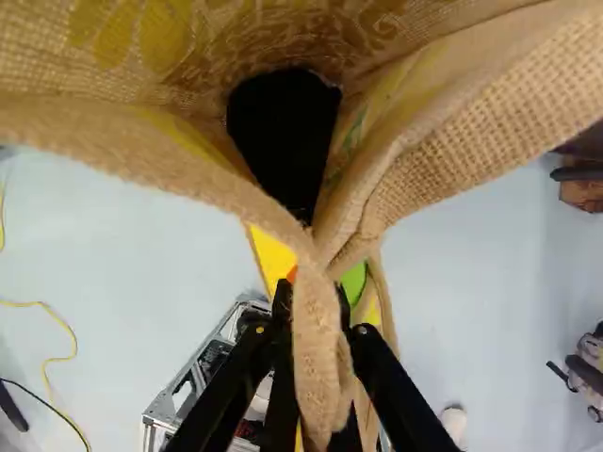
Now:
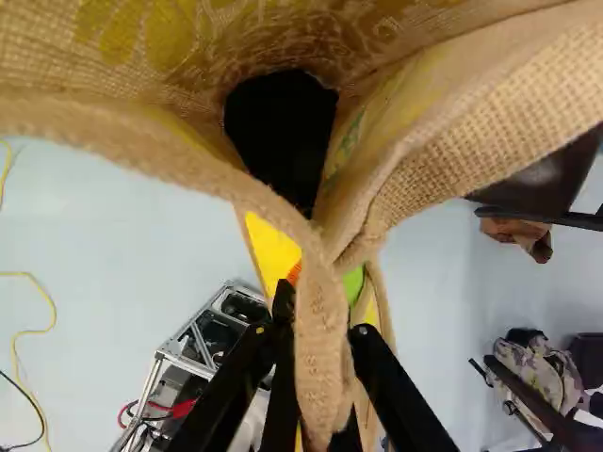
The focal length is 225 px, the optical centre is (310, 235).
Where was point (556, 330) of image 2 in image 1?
out of view
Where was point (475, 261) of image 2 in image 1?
[554, 241]
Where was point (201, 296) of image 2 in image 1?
[216, 312]
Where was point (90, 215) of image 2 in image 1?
[88, 235]
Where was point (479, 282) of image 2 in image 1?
[560, 268]
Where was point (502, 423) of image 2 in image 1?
[588, 431]
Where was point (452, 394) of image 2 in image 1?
[526, 403]
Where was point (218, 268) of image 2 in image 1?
[230, 281]
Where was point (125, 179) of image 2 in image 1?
[115, 191]
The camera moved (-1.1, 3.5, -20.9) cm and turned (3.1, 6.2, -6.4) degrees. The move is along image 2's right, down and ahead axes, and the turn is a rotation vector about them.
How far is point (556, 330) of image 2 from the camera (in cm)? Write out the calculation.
Match in image 1: out of view, so can't triangulate
Estimated depth ≈ 119.9 cm
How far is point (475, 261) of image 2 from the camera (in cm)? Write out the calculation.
Match in image 1: (554, 241)
Lens distortion: too large to triangulate
Estimated depth ≈ 112.6 cm
